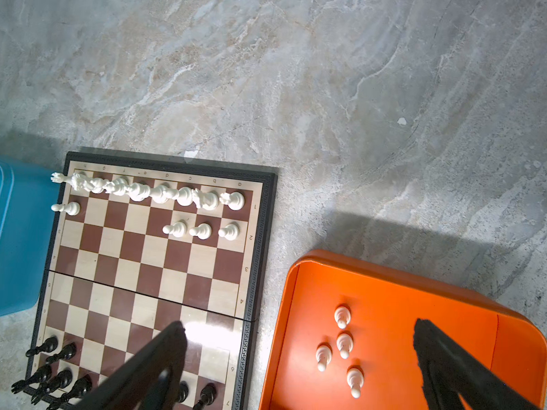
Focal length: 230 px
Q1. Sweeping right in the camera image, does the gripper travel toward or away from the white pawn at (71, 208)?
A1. Away from

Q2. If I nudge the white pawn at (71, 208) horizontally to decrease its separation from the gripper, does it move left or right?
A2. Right

